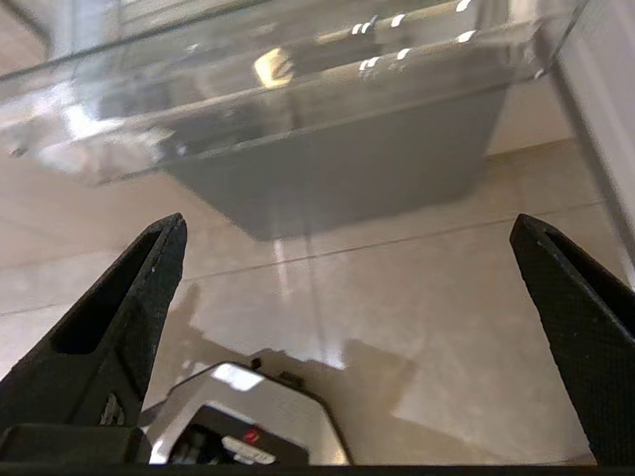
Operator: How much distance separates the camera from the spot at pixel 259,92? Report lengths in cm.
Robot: I'd say 33.9 cm.
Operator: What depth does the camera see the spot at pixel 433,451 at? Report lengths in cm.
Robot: 104.9 cm, roughly.
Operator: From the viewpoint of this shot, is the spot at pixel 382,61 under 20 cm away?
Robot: no
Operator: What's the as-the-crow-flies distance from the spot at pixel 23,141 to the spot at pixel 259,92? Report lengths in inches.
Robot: 7.7 in
